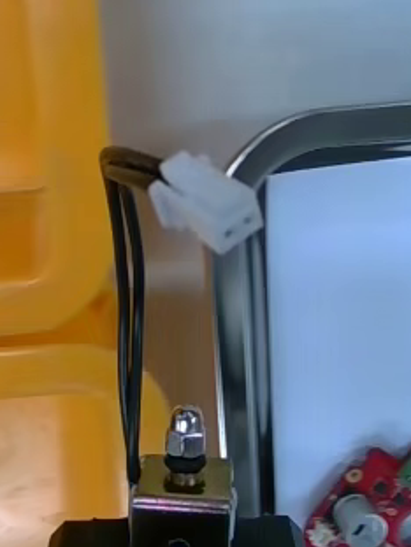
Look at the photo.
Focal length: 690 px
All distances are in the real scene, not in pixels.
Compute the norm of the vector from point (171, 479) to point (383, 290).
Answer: 6.9 inches
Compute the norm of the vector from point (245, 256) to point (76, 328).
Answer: 2.4 inches
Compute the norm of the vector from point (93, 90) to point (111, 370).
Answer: 2.9 inches
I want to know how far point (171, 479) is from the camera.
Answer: 4.0 inches
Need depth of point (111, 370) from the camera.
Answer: 7.2 inches
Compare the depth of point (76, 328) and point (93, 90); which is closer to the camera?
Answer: point (93, 90)
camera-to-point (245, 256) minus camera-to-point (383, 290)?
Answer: -1.5 inches
